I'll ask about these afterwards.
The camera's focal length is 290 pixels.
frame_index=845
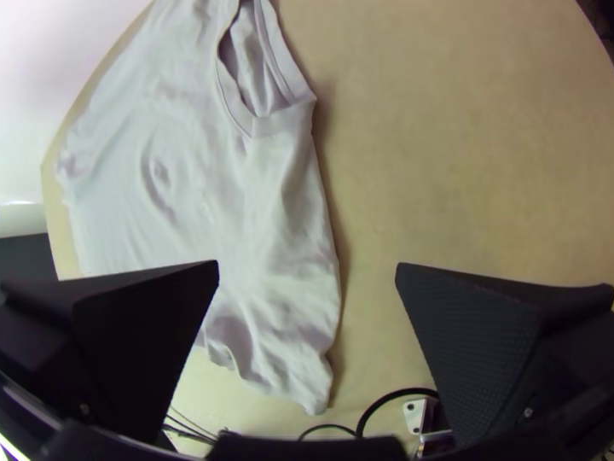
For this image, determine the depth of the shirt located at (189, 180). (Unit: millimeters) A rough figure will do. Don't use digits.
three hundred twenty-six millimetres

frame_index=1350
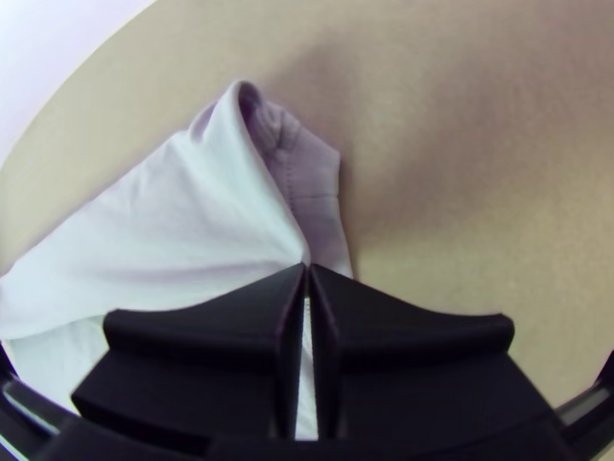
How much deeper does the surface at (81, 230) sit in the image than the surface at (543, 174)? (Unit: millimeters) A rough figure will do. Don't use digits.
sixty-six millimetres

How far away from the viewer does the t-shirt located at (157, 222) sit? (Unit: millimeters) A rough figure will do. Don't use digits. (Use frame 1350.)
one hundred forty-three millimetres

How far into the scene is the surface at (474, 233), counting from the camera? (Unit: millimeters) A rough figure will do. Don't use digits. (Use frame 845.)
two hundred nine millimetres

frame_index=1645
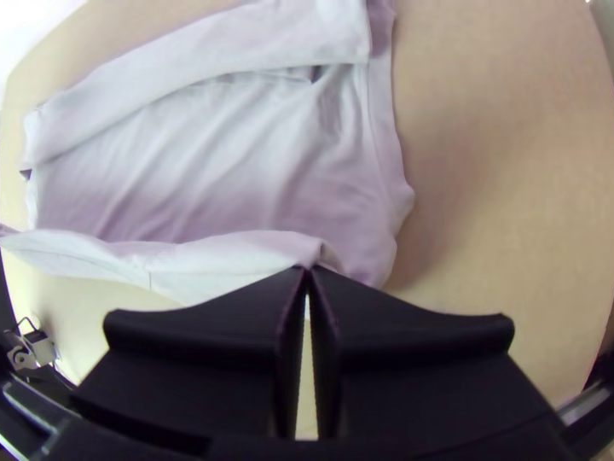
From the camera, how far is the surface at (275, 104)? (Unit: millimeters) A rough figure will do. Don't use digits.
two hundred twenty-four millimetres

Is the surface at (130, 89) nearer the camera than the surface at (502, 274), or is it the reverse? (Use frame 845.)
the surface at (502, 274)

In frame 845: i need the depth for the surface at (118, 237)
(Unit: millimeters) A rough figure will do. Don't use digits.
four hundred seventeen millimetres

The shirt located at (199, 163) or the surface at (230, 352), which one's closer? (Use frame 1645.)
the surface at (230, 352)

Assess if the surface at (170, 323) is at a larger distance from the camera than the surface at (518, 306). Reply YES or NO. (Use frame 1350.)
NO

